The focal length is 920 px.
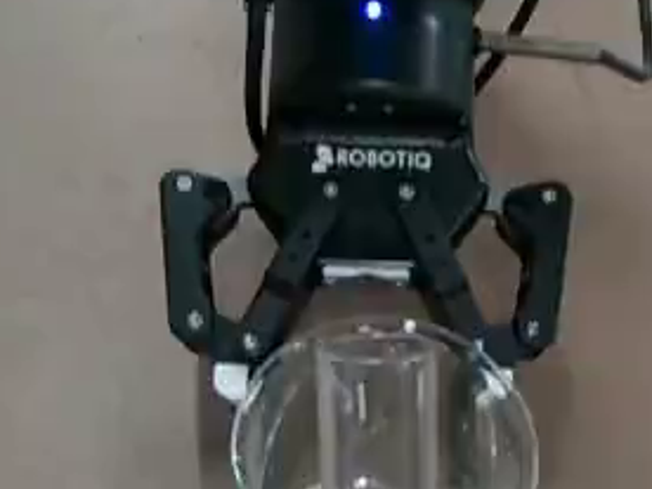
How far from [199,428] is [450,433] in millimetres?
131

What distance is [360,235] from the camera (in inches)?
11.97

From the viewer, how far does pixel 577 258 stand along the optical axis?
1.313 feet

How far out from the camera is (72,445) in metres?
0.326

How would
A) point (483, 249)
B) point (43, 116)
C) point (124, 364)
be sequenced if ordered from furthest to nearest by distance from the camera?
point (43, 116) → point (483, 249) → point (124, 364)

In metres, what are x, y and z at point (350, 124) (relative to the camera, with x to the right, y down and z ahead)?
(0.009, -0.040, 0.311)

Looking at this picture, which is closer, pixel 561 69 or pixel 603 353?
pixel 603 353

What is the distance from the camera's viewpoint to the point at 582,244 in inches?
15.99

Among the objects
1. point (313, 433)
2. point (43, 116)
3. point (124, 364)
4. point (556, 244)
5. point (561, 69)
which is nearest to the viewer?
point (313, 433)

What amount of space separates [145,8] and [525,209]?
26.8cm

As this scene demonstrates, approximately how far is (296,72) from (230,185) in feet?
0.149

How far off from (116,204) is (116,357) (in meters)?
0.078

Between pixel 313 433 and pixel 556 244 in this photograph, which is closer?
pixel 313 433

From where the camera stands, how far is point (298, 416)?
233 millimetres

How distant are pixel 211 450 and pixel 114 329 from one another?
0.064 metres

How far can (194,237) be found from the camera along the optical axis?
305mm

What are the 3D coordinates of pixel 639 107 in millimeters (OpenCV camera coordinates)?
(167, -73, 476)

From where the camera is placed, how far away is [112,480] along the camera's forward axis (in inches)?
12.54

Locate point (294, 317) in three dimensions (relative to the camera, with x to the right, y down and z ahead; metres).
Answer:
(-0.010, 0.025, 0.311)

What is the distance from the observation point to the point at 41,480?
1.041 ft

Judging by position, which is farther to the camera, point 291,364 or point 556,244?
point 556,244

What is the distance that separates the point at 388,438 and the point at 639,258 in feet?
0.942

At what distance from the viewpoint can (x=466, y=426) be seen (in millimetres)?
229
